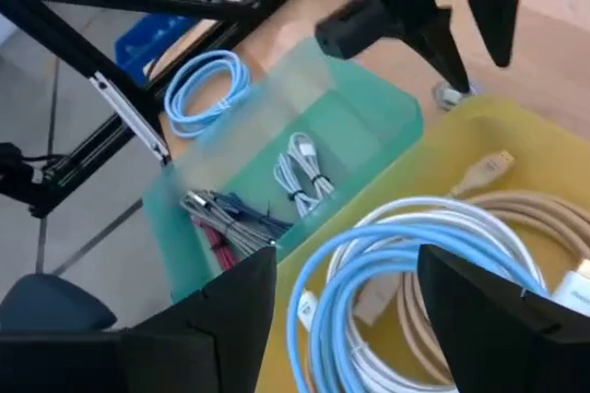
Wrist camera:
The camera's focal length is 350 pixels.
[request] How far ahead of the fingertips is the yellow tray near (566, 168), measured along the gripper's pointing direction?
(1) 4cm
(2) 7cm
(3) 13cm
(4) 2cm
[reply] 3
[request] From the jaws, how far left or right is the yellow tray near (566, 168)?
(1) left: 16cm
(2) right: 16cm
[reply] 2
